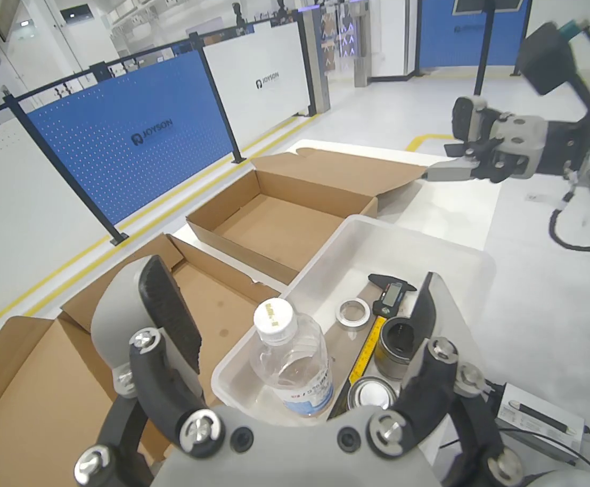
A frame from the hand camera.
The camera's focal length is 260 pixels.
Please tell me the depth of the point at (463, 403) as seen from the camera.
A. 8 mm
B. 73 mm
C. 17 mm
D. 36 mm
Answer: B. 73 mm
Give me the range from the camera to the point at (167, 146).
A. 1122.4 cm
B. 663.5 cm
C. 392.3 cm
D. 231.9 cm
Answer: D. 231.9 cm
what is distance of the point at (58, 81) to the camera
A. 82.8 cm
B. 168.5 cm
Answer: B. 168.5 cm
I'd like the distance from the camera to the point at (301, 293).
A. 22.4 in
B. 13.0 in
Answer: B. 13.0 in
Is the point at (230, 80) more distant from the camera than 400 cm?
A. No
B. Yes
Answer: A. No
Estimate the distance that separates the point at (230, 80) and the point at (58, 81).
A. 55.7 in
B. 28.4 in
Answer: A. 55.7 in
